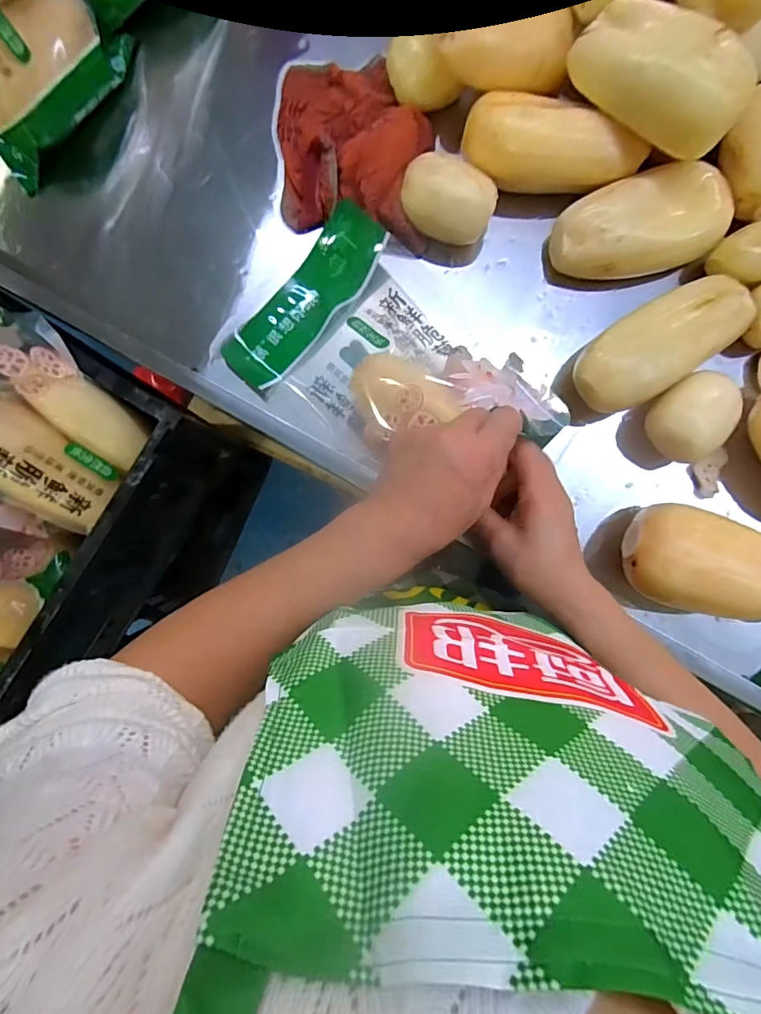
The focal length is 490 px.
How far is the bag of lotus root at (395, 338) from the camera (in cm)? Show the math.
Edges: (318, 235), (551, 442)
True size ≈ 28.3 cm
Size in pixels = √((551 − 318)² + (442 − 235)²) = 312 px
Depth = focal length × true size ÷ size in pixels = 490 × 28.3 ÷ 312 = 44.4 cm
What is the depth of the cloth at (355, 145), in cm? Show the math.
Edges: (289, 68), (420, 252)
True size ≈ 21.6 cm
Size in pixels = √((420 − 289)² + (252 − 68)²) = 226 px
Depth = focal length × true size ÷ size in pixels = 490 × 21.6 ÷ 226 = 46.8 cm
